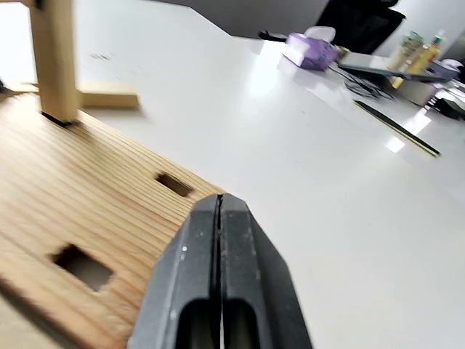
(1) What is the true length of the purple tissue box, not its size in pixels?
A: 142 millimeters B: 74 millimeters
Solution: A
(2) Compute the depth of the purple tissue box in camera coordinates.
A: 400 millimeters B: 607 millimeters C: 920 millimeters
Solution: B
